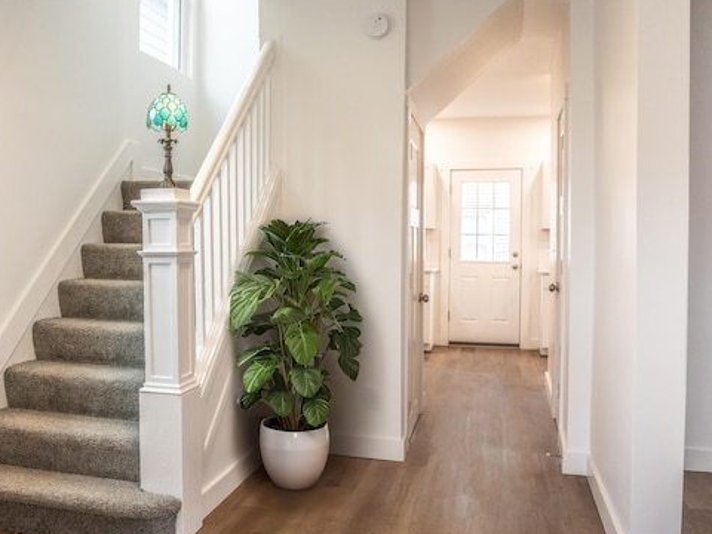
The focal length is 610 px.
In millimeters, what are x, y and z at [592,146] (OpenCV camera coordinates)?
(1220, -626, 3190)

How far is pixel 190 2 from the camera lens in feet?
15.9

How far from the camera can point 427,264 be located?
7179 mm

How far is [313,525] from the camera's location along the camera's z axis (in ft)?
8.53

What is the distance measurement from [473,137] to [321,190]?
4.14m

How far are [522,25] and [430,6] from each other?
0.86 meters

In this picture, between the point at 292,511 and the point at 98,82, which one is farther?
the point at 98,82

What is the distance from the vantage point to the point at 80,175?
3.51 m

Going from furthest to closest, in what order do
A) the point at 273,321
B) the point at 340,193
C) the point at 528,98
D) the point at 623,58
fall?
1. the point at 528,98
2. the point at 340,193
3. the point at 273,321
4. the point at 623,58

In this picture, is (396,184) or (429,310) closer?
(396,184)

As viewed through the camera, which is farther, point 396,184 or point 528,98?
point 528,98

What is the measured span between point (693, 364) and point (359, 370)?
176 cm

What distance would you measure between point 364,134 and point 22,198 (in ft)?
5.98

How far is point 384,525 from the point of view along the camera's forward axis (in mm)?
2620

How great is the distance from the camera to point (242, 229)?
3136 mm

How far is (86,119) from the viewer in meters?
3.55

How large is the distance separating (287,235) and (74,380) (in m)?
1.23

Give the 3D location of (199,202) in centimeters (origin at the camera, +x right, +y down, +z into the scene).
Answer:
(-66, -27, 254)

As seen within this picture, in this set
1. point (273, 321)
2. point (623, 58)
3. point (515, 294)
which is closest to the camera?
point (623, 58)

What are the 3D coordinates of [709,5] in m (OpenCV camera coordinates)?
(1.84, -1.36, 3.22)

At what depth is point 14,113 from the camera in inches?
117

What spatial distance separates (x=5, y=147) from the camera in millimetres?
2909

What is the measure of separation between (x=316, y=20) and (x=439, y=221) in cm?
409
